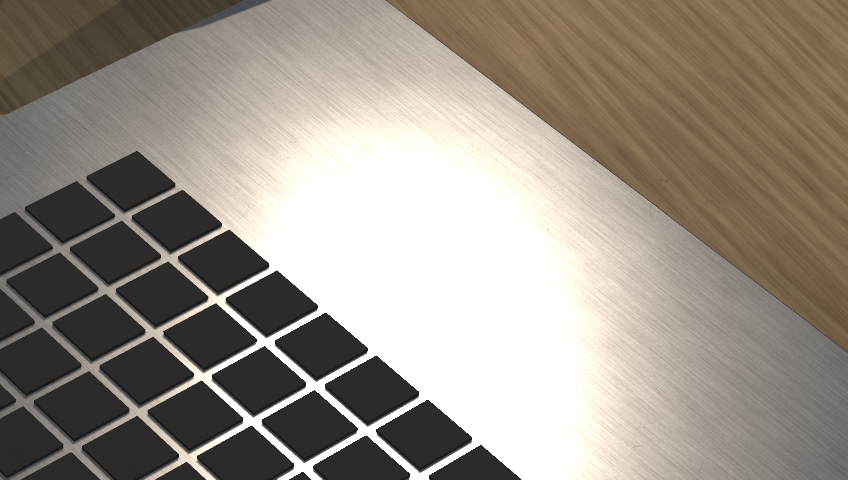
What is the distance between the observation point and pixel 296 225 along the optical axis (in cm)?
83.5

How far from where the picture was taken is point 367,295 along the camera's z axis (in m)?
0.817

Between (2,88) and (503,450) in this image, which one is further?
(2,88)

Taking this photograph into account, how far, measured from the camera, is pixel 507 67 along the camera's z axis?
0.903 meters

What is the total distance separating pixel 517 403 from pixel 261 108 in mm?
124

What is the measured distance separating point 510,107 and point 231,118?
0.239 feet

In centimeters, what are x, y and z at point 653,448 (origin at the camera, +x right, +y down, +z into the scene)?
(5.4, 4.9, 78.2)

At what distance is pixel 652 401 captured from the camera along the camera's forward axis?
0.793 meters

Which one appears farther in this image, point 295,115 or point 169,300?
point 295,115

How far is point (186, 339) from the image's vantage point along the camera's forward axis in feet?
2.630

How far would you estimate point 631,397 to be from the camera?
794 mm

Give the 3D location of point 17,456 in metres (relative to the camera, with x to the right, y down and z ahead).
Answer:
(-0.094, 0.050, 0.771)

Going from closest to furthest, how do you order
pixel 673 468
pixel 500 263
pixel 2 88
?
pixel 673 468 → pixel 500 263 → pixel 2 88

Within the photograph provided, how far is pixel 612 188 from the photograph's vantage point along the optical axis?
0.850 m

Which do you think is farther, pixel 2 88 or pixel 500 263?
pixel 2 88

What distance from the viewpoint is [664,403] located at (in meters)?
0.793

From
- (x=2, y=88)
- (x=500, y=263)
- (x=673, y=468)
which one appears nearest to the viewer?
(x=673, y=468)

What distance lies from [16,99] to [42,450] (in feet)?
0.470

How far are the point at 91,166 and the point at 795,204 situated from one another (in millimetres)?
182

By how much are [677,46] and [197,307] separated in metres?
0.175

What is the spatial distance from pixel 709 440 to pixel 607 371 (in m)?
0.032

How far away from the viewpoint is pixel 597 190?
849 millimetres

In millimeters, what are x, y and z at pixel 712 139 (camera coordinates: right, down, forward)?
(76, -27, 884)
